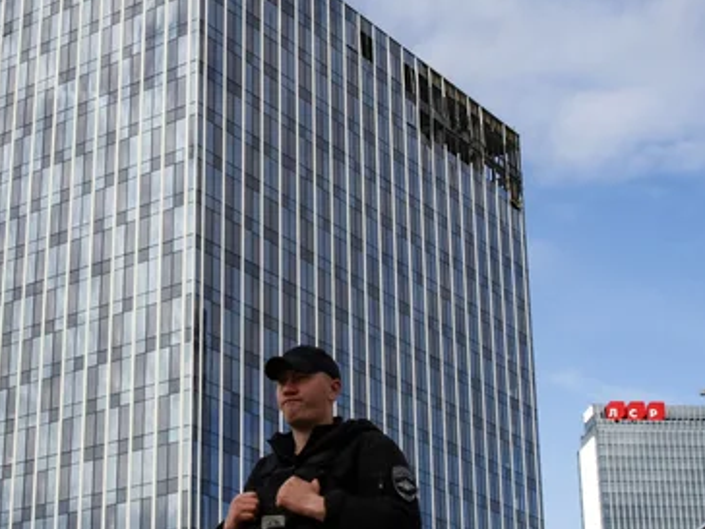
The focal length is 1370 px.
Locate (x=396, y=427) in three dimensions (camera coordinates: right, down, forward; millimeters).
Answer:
(2287, 8555, 71762)

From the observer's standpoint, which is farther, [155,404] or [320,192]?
[320,192]

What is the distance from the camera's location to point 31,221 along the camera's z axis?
68.1m

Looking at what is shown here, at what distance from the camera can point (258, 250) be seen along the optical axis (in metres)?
64.7

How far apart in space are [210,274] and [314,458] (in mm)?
57104

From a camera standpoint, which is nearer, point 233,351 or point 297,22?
point 233,351

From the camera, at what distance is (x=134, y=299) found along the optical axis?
62.2 m

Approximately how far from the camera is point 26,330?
66.3m

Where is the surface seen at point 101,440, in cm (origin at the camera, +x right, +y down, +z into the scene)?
(-1134, 796, 6109)

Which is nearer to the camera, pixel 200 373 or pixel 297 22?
pixel 200 373

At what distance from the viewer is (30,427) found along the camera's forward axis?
64138 mm

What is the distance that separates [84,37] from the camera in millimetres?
69589

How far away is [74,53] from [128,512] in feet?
80.9

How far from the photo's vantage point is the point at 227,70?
65.8m

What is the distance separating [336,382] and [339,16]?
242ft

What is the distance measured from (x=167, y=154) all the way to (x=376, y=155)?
16.6m

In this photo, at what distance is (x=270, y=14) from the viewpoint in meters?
70.3

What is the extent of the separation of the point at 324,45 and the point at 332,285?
1383 centimetres

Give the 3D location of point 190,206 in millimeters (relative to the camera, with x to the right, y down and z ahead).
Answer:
(-7278, -2618, 61278)

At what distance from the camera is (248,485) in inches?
168

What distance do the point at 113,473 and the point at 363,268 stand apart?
1905 cm
